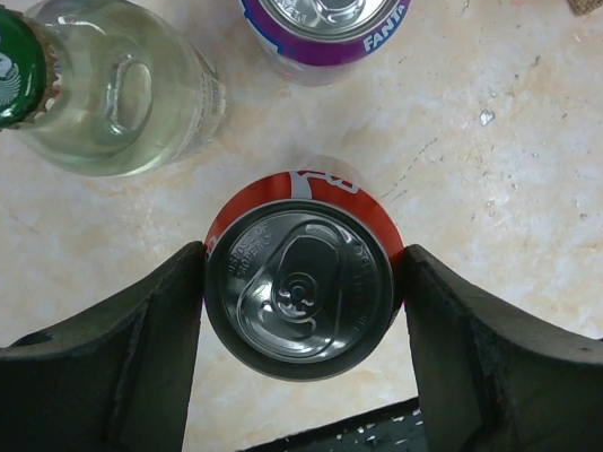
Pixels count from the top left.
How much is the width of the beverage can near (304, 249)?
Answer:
Around 0.054m.
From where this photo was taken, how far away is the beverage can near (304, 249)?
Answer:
Around 0.127m.
